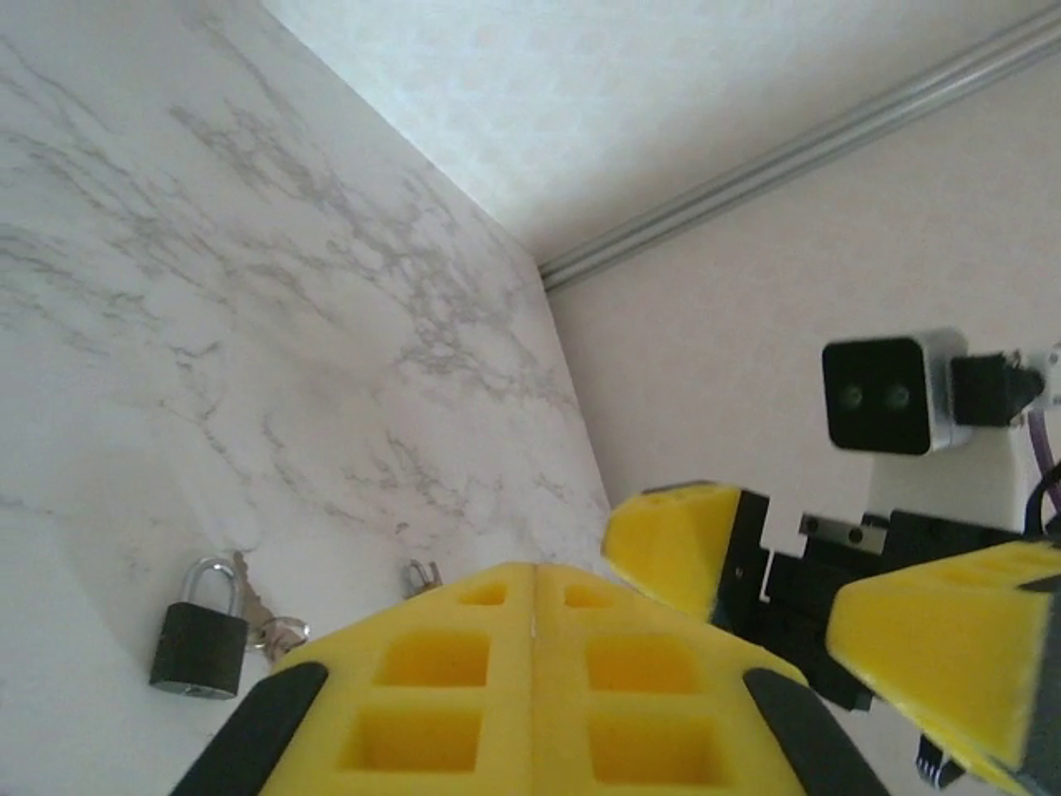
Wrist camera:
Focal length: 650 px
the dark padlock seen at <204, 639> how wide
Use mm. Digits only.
31
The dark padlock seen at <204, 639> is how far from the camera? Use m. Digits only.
0.234
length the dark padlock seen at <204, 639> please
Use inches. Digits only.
2.0
